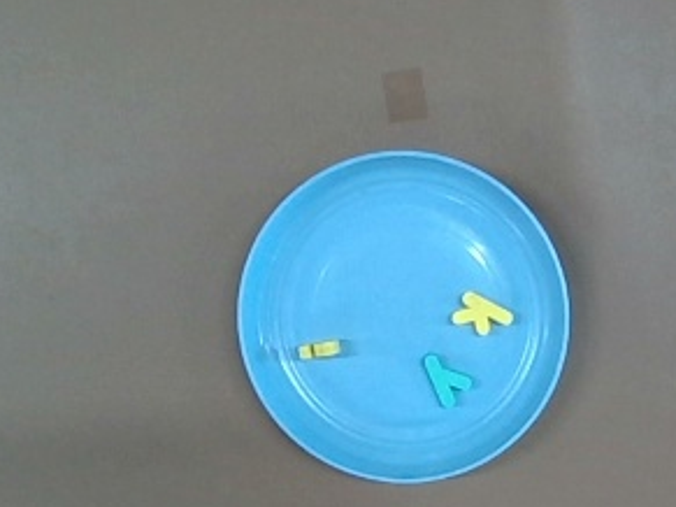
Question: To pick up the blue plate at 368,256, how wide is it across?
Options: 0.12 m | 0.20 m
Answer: 0.20 m

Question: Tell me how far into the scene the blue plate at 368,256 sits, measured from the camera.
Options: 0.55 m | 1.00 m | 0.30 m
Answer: 0.55 m

